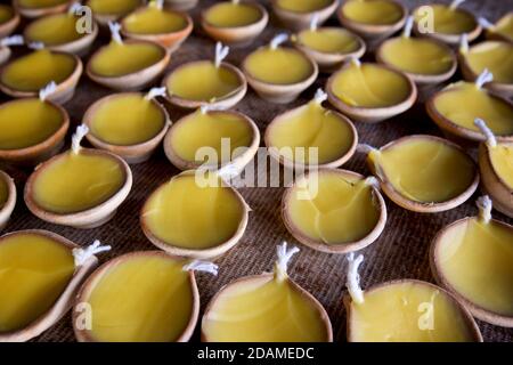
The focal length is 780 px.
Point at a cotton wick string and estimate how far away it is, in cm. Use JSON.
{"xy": [355, 278], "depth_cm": 38.9}
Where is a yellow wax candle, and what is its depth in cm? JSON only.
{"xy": [407, 315], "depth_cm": 38.4}
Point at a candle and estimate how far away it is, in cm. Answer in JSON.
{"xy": [266, 310], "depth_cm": 38.9}
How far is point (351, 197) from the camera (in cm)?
43.6
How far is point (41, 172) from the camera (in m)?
0.444
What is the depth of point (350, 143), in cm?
46.6
